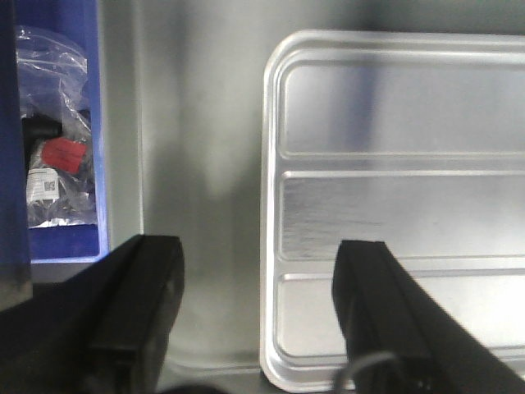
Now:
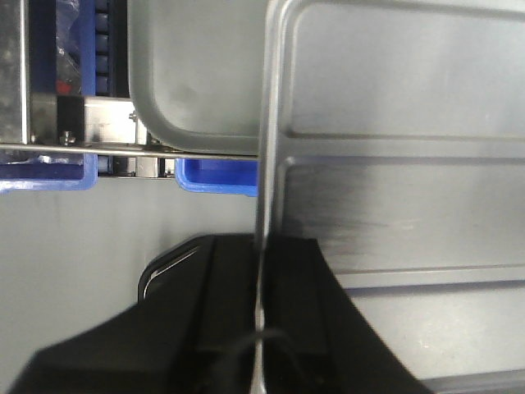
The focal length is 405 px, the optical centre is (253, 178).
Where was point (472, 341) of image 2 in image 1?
hidden
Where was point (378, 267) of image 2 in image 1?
hidden
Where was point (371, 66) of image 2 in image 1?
[325, 100]
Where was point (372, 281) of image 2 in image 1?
hidden
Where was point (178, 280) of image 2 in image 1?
on the gripper
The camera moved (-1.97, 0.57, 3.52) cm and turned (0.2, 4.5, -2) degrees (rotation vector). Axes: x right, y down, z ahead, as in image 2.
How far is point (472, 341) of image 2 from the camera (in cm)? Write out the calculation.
In image 1: hidden, so can't triangulate
Depth by eye ≈ 15.6 cm
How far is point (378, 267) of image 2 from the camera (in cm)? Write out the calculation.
In image 1: hidden, so can't triangulate
Depth by eye ≈ 14.4 cm
